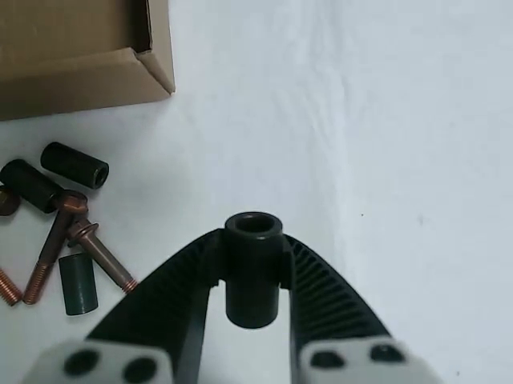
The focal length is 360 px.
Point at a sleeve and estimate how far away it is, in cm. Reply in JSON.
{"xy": [254, 292], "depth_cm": 13.1}
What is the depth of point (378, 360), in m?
0.075
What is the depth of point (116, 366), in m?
0.071
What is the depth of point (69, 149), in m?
0.213
